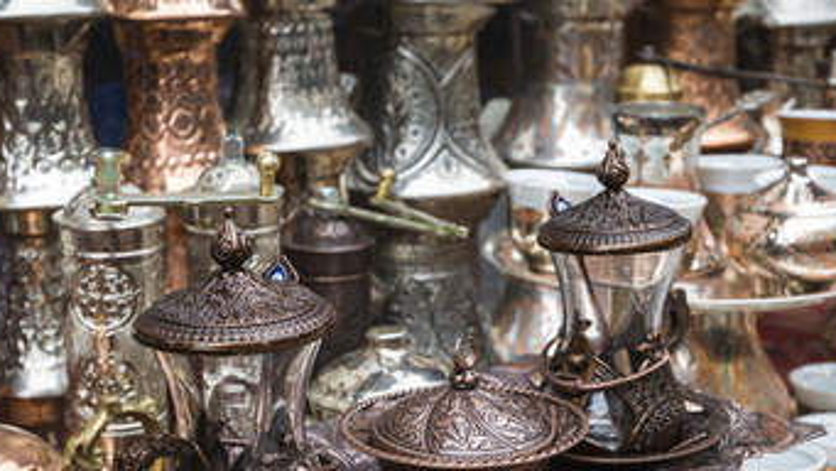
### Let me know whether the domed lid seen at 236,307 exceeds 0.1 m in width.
No

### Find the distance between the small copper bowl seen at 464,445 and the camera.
Around 0.809 m

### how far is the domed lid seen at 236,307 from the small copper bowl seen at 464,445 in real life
Around 0.115 m

